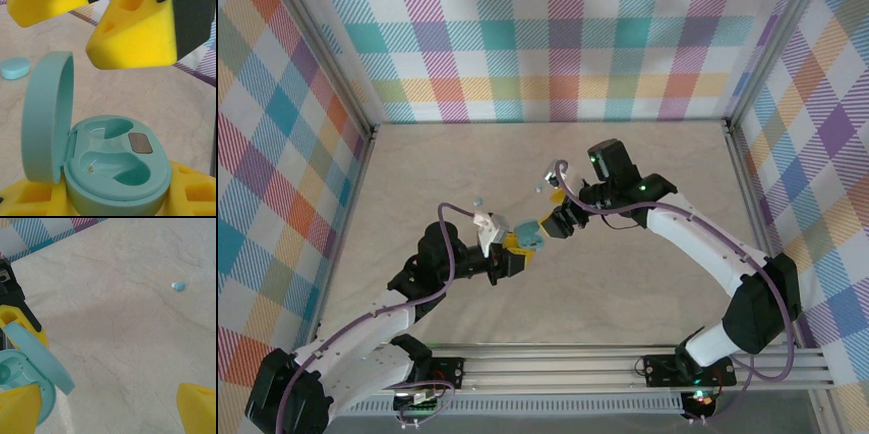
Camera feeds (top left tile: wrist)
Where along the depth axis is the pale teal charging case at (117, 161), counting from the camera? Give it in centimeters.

The pale teal charging case at (117, 161) has a depth from the camera of 7.8cm.

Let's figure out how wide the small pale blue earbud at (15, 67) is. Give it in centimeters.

The breadth of the small pale blue earbud at (15, 67) is about 5.6cm.

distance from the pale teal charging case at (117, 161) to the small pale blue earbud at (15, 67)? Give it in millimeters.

The direct distance between the pale teal charging case at (117, 161) and the small pale blue earbud at (15, 67) works out to 386mm.

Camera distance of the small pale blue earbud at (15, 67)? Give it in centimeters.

From the viewpoint of this photo, the small pale blue earbud at (15, 67) is 39.9cm away.

